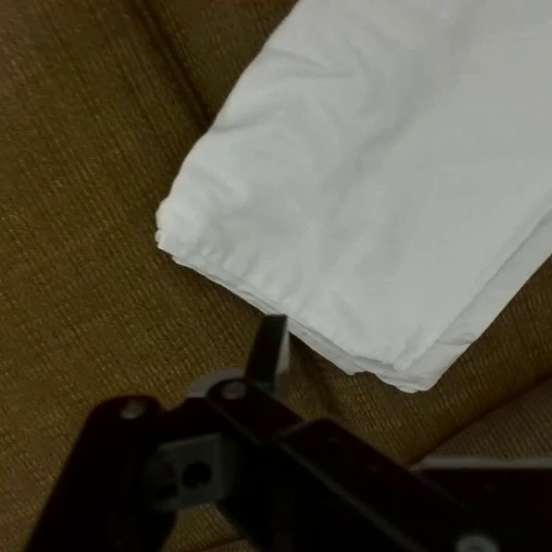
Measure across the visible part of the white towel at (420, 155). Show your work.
Physical span ~ 19.7 cm
Endpoints: (270, 37), (547, 256)
Apparent span = sqrt((547 - 270)**2 + (256 - 37)**2) = 353 px
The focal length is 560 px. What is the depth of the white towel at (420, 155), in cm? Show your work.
Distance = focal length * physical span / apparent span = 560 * 19.7 / 353 = 31.3 cm
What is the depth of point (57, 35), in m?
0.294
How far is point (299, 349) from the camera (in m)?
0.346
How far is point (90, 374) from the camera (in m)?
0.342
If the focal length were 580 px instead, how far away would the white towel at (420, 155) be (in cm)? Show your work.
Distance = focal length * physical span / apparent span = 580 * 19.7 / 353 = 32.4 cm
